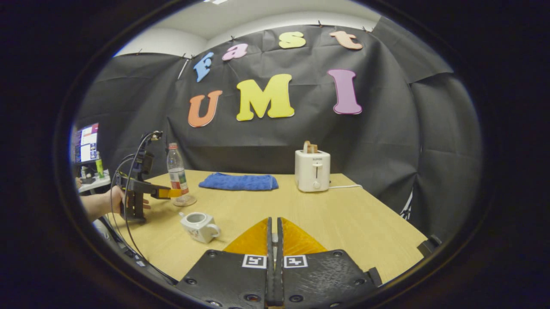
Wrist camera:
How far off is the point at column 291, row 101 from the bottle near column 176, row 174, in centimeters? Answer in a sentence.

Between the bottle near column 176, row 174 and the point at column 291, row 101, the distance is 67.4 cm.

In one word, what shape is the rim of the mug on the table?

Round

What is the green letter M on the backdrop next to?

The letter M is actually yellow, and it sits between the U and the I.

So how far away from us is the spot near column 199, row 226 in this picture, in centimeters? Answer in a sentence.

The spot near column 199, row 226 is at a depth of 19.1 cm.

I want to know how far the point at column 319, row 153 is from the camera. Answer in centimeters. Answer in a sentence.

The distance between the camera and the point at column 319, row 153 comes out to 50.7 cm.

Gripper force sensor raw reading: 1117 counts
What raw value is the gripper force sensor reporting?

The gripper force sensor is reporting 1117 counts.

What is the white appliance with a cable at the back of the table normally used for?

Toasting bread

The point at column 291, row 101 is how far from the camera, in centimeters? Answer in a sentence.

Looking through the camera, the point at column 291, row 101 is about 69.5 cm away.

